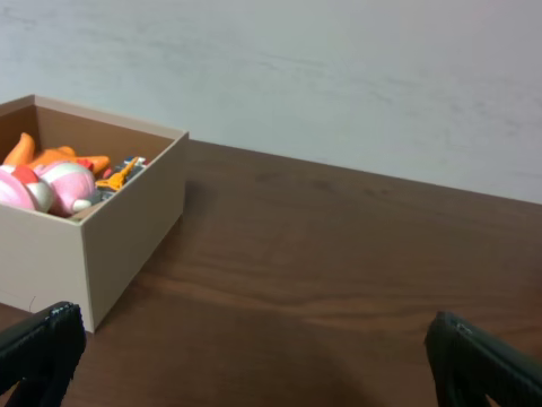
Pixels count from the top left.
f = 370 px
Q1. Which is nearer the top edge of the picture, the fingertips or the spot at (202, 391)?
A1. the fingertips

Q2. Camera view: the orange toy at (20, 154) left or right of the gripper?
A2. left

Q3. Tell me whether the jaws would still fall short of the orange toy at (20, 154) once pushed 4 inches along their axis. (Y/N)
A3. Y

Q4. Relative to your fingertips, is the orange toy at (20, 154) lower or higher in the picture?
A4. higher

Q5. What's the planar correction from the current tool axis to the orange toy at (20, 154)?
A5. left by 8.5 inches, then down by 1.1 inches

